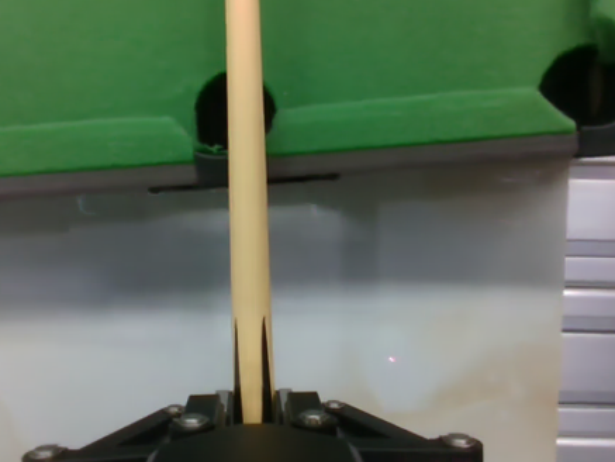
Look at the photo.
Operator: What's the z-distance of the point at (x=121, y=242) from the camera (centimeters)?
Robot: Roughly 32.5 centimeters.
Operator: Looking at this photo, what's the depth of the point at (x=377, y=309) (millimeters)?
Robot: Roughly 334 millimeters.
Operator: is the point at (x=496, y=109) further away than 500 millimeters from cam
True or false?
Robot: False.
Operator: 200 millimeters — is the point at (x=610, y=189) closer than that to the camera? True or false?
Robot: False.
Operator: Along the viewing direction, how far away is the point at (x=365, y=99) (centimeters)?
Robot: Roughly 26.9 centimeters.
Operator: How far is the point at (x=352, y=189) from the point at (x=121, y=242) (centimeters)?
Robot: Roughly 12.3 centimeters.
